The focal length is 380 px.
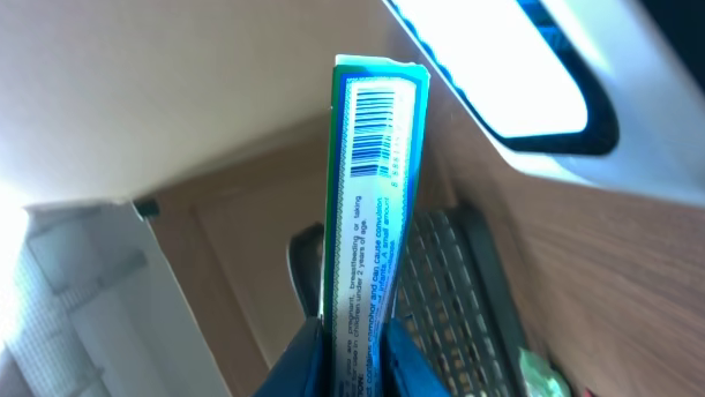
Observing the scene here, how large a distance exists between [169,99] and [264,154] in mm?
520

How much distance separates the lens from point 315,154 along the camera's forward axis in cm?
92.3

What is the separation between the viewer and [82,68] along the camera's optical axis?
0.944ft

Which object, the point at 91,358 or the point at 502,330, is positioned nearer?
the point at 502,330

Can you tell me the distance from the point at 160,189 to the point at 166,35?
774mm

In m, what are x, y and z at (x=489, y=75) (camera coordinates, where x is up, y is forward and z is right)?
(0.029, 0.087, 0.032)

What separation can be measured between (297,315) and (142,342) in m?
2.01

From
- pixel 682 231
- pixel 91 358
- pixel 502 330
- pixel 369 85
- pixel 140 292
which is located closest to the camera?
pixel 369 85

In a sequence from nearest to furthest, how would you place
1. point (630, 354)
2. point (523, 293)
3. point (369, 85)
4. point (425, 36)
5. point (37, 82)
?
point (369, 85), point (425, 36), point (630, 354), point (37, 82), point (523, 293)

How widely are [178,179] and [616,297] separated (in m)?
0.92

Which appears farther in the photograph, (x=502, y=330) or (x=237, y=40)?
(x=502, y=330)

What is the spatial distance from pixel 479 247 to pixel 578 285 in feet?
0.84

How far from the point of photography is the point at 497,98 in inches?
3.63

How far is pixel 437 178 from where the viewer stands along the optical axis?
0.85m

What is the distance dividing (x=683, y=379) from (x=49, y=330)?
8.339 feet

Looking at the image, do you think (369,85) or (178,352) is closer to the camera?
(369,85)

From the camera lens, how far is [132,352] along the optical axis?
2.35 metres

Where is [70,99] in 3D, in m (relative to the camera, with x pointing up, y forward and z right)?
(0.088, 0.334, -0.252)

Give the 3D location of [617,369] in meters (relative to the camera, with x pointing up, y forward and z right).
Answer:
(-0.116, 0.249, 0.179)

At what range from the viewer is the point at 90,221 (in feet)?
7.88

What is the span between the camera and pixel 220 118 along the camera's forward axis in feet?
1.83

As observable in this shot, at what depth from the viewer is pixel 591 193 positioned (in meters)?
0.20

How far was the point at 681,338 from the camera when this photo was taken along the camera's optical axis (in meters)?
0.17
